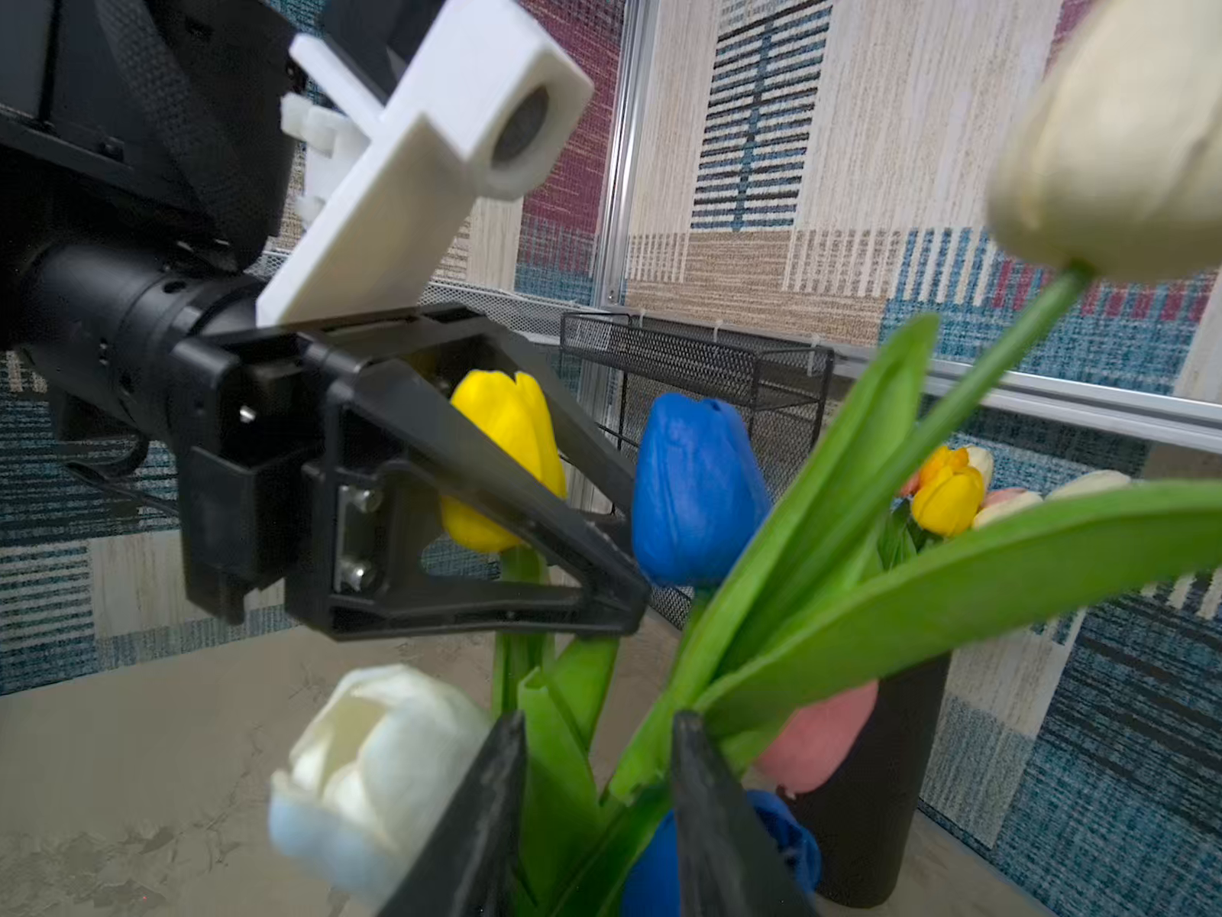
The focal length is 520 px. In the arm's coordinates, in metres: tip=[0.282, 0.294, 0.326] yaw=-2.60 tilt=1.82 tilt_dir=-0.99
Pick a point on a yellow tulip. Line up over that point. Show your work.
Yellow tulip: pixel (508, 413)
Spot straight below the gripper: below the image
Error right in the image ≈ -0.028 m
Error up in the image ≈ 0.043 m
Image right, in the arm's axes = (cos(yaw), sin(yaw)) = (cos(-2.60), sin(-2.60)) = (-0.857, -0.516)
Image up, in the arm's axes = (-sin(yaw), cos(yaw)) = (0.516, -0.857)
Move = error right * image right + error up * image up = -0.028 * (-0.857, -0.516) + 0.043 * (0.516, -0.857) = (0.046, -0.022) m
Target = tip + move = (0.282, 0.294) + (0.046, -0.022) = (0.328, 0.272) m
Distance to move = sqrt(0.046^2 + (-0.022)^2) = 0.051 m
Lined up before the move (within 0.02 m)? 0.051 >= 0.02, so no
